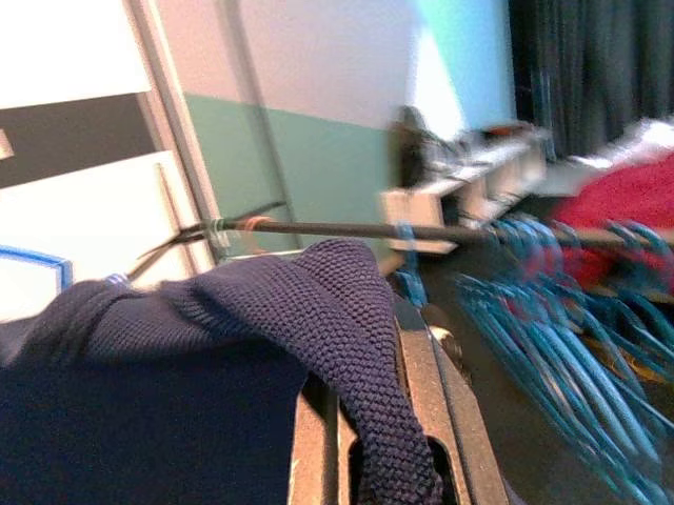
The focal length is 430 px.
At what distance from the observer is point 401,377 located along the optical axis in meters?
0.071

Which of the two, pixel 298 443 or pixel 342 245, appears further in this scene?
pixel 342 245

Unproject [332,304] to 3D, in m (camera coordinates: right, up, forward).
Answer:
(-0.001, -0.009, 0.076)

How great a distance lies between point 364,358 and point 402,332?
0.014 metres

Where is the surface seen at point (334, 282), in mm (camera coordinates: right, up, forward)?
(0, -6, 81)

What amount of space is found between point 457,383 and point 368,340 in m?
0.017

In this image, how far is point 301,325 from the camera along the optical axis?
0.237 ft

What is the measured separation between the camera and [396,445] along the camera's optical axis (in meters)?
0.062

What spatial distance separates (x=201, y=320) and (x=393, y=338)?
0.145 feet

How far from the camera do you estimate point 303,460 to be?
0.062 meters

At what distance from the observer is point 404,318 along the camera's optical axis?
0.085 metres

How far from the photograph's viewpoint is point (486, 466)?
61 mm

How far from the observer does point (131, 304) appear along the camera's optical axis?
11.0cm

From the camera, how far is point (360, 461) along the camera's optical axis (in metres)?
0.063

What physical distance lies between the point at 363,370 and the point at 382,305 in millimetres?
15

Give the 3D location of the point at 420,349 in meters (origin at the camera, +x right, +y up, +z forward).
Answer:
(0.015, -0.017, 0.076)

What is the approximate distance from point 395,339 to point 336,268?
1.8cm

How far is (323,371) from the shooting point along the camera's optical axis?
0.068 meters
